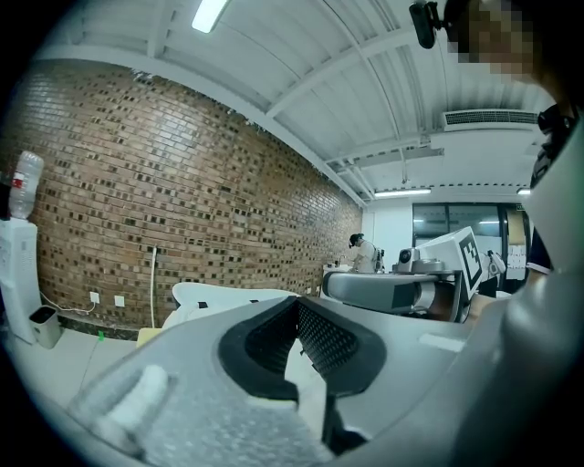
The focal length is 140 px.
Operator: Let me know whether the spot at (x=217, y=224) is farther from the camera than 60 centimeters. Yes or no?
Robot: Yes
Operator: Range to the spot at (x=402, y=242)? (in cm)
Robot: 299.0 centimeters.
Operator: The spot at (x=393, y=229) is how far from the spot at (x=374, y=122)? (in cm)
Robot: Roughly 272.6 centimeters in a straight line.
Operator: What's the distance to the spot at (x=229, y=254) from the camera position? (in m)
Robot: Approximately 1.275 meters.
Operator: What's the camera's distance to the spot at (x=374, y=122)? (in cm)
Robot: Its depth is about 147.7 centimeters.
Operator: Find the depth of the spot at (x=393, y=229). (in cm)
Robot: The spot at (x=393, y=229) sits about 319.4 centimeters away.
